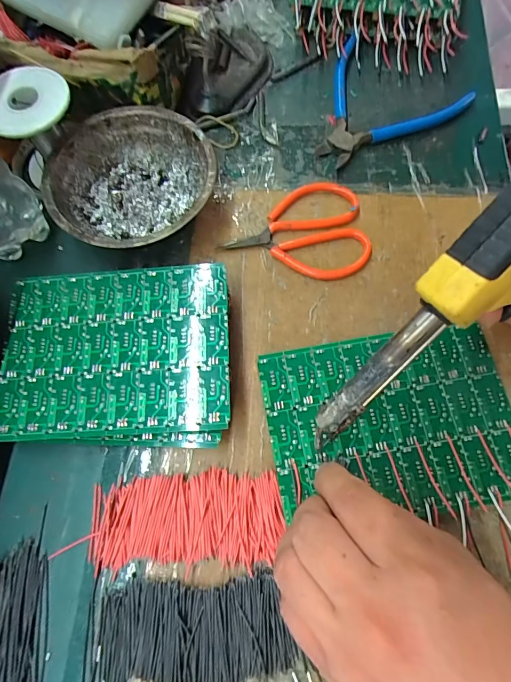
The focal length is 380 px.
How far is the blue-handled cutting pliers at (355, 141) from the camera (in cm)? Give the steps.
Edges: (343, 46), (469, 107)
Physical size parallel to the image plane ≈ 12.8 cm
Size in the image = √((469 − 343)² + (107 − 46)²) = 140 px
Distance from the camera = focal length × physical size ÷ size in the image = 380 × 12.8 ÷ 140 = 34.7 cm
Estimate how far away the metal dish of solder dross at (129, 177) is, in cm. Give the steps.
Edges: (42, 177), (216, 177)
Physical size parallel to the image plane ≈ 13.9 cm
Size in the image = 216 − 42 = 174 px
Distance from the camera = focal length × physical size ÷ size in the image = 380 × 13.9 ÷ 174 = 30.4 cm
